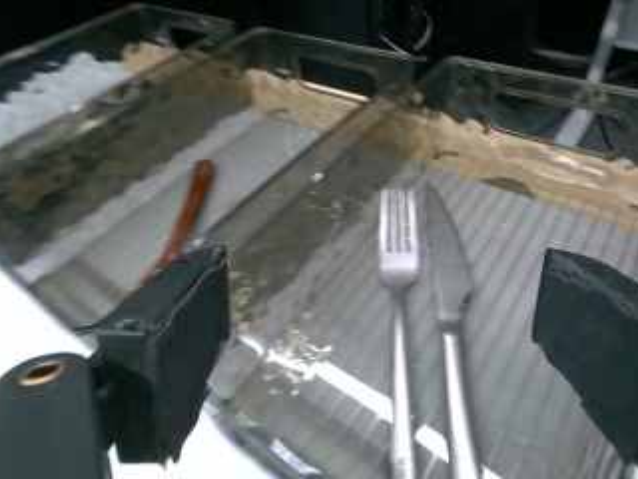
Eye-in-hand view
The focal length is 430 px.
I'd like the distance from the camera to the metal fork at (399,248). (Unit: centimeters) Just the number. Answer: 27.2
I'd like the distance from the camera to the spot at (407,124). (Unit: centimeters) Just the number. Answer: 30.0
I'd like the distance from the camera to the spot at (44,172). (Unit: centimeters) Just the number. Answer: 28.0
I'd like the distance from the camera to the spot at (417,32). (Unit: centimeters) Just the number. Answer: 161.6
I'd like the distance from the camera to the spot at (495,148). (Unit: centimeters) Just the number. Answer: 30.6
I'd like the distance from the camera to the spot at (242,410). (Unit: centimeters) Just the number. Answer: 21.8
